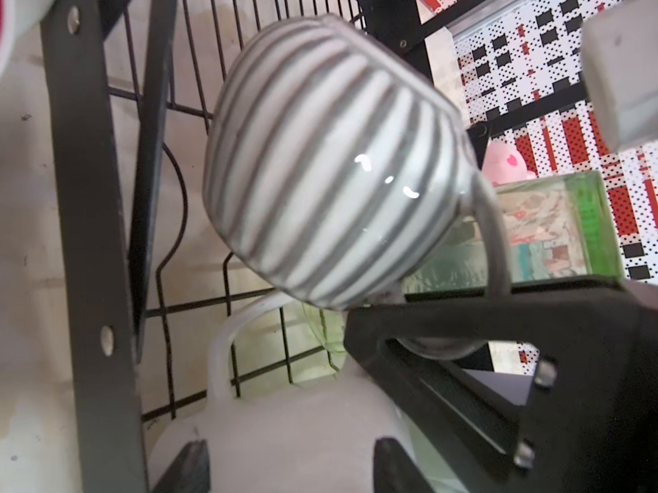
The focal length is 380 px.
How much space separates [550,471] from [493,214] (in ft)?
0.22

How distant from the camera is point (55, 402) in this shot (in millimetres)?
135

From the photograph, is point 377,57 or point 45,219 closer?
point 377,57

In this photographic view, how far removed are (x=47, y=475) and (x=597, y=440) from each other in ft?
0.57

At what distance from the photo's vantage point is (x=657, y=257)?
1.907 ft

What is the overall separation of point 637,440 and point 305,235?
0.299 feet

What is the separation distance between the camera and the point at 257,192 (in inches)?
4.45

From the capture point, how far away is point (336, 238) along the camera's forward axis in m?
0.11

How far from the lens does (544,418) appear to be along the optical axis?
4.12 inches

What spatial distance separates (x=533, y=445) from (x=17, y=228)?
0.609 feet

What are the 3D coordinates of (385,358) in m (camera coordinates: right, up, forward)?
(0.019, -0.037, 0.136)

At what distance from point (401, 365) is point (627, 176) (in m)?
0.62

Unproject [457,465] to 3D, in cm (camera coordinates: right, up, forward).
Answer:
(3.9, -6.3, 12.1)

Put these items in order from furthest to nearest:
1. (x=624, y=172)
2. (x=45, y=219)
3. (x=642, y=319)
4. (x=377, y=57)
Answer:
(x=624, y=172) → (x=45, y=219) → (x=377, y=57) → (x=642, y=319)

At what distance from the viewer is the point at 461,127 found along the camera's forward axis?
12.6 centimetres

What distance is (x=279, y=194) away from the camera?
111 mm

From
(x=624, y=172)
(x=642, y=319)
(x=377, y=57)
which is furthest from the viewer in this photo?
(x=624, y=172)

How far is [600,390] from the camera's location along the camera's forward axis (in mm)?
96

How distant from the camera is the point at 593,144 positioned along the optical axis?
0.62 meters

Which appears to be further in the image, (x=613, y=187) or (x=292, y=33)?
(x=613, y=187)

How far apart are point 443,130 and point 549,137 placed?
63.5 centimetres

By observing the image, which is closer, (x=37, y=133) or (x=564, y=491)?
(x=564, y=491)

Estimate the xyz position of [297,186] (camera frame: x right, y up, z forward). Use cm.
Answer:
(-1.0, 1.6, 10.9)
